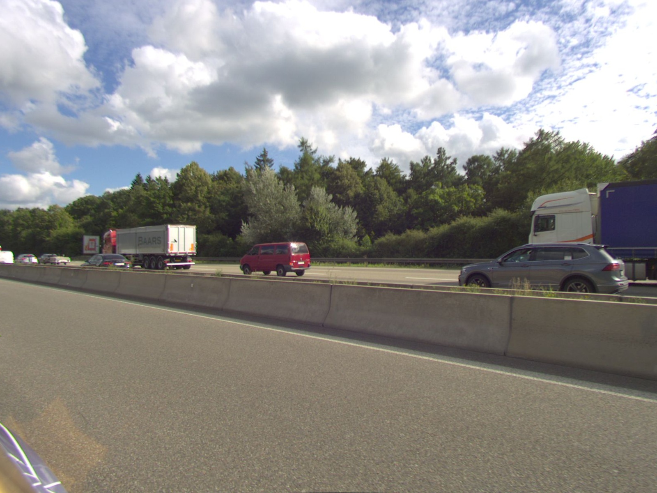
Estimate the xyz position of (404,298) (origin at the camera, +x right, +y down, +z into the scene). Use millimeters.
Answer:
(1291, 849, 6889)

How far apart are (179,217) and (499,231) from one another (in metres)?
57.2

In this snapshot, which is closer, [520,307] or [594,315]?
[594,315]

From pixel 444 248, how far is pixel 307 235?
1796cm

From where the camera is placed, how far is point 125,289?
14636 millimetres

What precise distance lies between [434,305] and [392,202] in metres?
53.3

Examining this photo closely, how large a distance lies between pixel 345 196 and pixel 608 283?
5194cm

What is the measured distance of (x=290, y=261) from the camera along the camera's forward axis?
75.0 feet

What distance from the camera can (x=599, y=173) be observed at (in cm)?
5016

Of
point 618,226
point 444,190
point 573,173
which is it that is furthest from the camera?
point 444,190

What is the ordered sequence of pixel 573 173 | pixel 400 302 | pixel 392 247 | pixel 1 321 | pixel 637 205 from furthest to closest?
pixel 573 173 → pixel 392 247 → pixel 637 205 → pixel 1 321 → pixel 400 302

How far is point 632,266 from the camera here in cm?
1003

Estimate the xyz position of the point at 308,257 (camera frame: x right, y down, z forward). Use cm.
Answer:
(-106, 57, 2262)

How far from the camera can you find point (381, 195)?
57.9 meters

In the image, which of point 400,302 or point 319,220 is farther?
point 319,220

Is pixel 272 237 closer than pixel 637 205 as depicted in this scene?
No

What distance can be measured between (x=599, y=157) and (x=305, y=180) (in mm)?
42006

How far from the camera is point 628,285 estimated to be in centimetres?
1006

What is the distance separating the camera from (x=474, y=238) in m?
34.9

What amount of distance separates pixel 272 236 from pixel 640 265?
152 ft

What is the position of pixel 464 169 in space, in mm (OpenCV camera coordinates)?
(25502, -14101, 75795)

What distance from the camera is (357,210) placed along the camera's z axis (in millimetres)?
58401

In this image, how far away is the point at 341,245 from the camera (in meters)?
46.6
